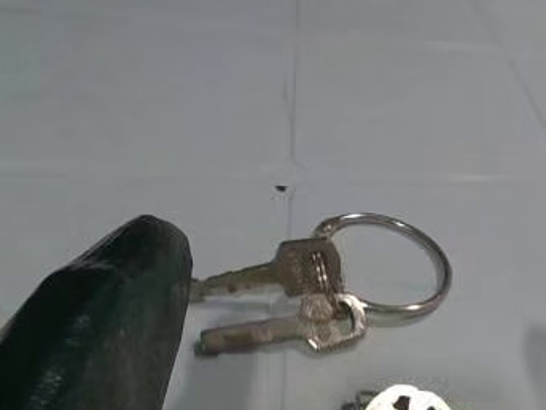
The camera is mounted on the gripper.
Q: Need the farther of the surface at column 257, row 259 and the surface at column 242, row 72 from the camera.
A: The surface at column 242, row 72
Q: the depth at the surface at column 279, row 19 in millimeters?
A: About 303 mm
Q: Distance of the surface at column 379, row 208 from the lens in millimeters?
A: About 196 mm
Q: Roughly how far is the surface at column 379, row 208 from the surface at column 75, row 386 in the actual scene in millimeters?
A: About 143 mm
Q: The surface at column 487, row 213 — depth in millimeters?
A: About 202 mm
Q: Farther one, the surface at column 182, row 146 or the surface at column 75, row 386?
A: The surface at column 182, row 146
